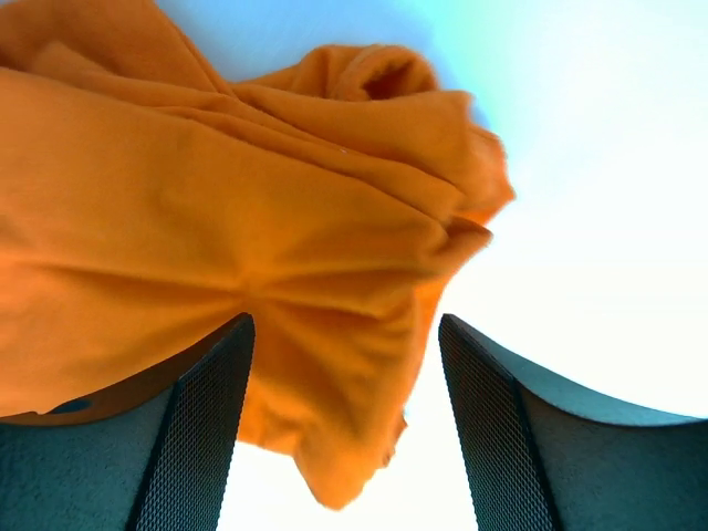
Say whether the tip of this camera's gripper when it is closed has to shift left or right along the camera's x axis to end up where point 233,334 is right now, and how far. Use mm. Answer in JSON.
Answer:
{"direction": "left", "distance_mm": 31}

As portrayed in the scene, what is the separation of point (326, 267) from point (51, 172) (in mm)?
86

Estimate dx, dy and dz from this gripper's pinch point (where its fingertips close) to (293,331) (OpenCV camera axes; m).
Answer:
(-0.019, 0.005, 0.008)

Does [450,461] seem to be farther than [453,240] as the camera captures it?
Yes

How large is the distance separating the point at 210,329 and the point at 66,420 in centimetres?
9.8

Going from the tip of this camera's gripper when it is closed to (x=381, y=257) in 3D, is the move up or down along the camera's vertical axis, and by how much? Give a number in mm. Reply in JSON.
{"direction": "up", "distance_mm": 22}

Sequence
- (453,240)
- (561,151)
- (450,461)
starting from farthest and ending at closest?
(450,461)
(561,151)
(453,240)

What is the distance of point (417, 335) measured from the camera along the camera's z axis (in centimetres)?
15.8

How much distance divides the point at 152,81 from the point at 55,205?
0.160 feet

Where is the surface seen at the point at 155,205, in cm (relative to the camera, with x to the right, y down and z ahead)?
(-6.2, -1.9, 13.3)

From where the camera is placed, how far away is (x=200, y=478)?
0.313 feet

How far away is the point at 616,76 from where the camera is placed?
0.167m

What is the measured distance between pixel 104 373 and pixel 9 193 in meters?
0.064

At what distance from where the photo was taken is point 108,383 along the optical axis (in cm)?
14.9

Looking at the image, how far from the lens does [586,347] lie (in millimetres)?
240

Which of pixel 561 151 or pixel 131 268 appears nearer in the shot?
pixel 131 268

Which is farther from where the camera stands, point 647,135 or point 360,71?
point 647,135

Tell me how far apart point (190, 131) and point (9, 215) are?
5.7 centimetres

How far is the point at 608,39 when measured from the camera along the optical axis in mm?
160

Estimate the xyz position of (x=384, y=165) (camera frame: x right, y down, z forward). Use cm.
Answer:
(1.0, -3.3, 14.1)

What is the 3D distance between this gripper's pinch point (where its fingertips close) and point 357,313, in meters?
0.007

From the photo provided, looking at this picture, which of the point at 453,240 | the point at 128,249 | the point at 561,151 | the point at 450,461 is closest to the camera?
the point at 128,249

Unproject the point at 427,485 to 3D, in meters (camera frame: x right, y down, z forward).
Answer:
(0.049, 0.146, 0.290)

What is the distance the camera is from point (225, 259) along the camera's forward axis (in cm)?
14.4

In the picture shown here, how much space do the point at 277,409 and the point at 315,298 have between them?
49mm

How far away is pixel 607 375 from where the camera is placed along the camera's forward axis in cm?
25.3

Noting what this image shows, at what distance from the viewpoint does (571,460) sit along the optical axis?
2.47 inches
